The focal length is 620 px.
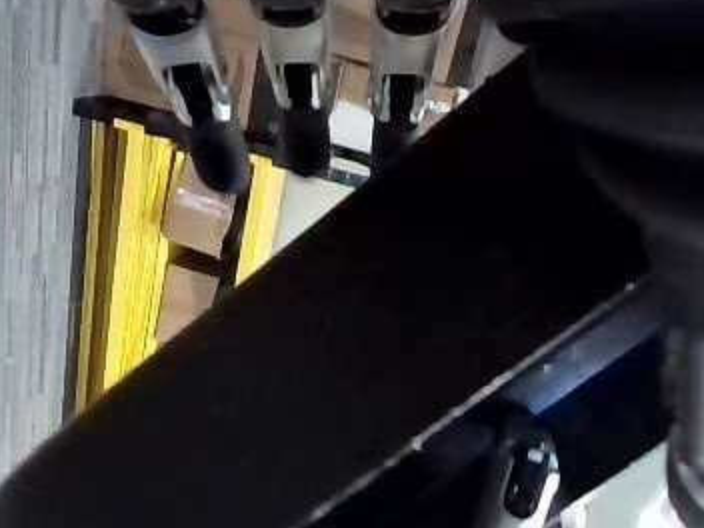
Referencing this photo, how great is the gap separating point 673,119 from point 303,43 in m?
0.110

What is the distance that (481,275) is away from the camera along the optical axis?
110 mm

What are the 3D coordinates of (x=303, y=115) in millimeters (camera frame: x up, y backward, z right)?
(42, -181, -14)

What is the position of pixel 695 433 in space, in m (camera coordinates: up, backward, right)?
(-0.027, -0.098, 0.055)

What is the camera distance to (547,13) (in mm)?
71

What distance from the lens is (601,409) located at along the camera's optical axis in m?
0.256

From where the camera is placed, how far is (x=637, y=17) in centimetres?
6.2

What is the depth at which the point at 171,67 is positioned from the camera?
0.154 m

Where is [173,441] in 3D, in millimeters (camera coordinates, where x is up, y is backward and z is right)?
(-35, -122, -36)

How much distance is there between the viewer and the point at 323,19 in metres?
0.157

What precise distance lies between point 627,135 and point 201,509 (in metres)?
0.095

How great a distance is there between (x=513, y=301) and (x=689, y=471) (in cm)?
4.2

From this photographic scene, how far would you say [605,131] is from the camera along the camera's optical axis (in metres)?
0.075

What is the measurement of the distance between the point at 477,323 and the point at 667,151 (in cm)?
4.6

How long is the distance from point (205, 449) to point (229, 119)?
0.096m

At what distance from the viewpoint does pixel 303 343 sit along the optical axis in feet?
0.391

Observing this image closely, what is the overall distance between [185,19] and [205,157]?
0.050 meters

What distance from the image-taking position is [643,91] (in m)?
0.067
